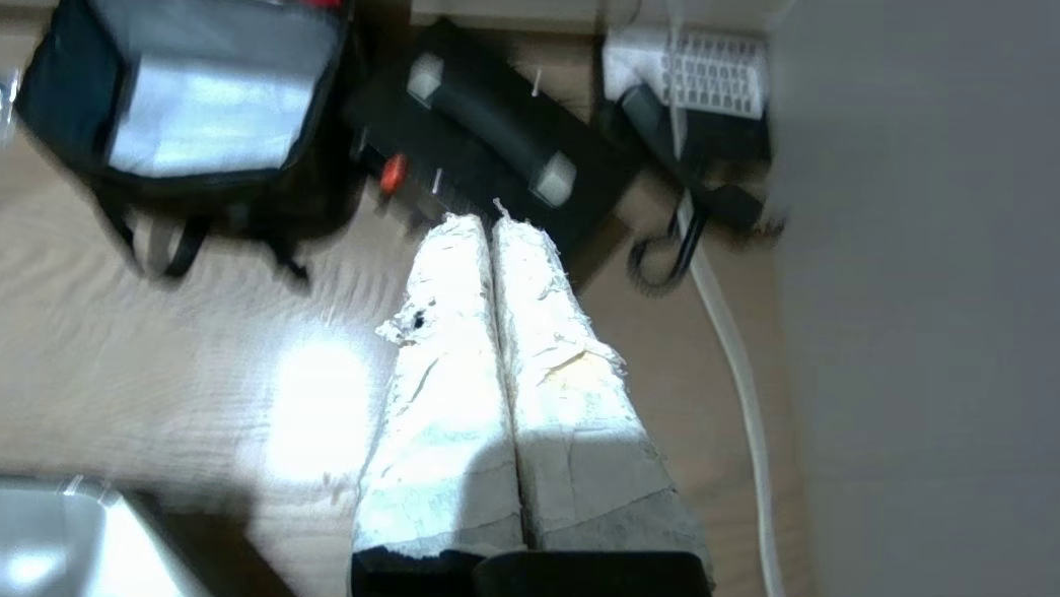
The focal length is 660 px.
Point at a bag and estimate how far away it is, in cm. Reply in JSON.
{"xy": [192, 74], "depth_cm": 79.9}
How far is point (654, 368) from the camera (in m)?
0.726
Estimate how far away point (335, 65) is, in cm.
64.0
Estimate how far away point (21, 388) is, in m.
0.699
